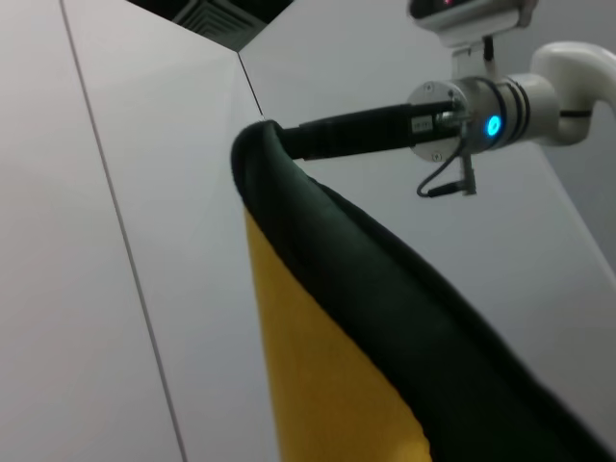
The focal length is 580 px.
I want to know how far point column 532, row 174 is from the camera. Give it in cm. roughly 81.8 centimetres
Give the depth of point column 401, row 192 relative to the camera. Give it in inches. roughly 36.5 inches
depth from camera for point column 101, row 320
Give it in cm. roughly 62.8 centimetres
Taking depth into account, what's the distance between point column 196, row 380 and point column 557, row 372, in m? roughly 0.460 metres
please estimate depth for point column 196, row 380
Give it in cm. roughly 68.1 centimetres
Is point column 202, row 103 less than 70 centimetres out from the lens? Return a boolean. false
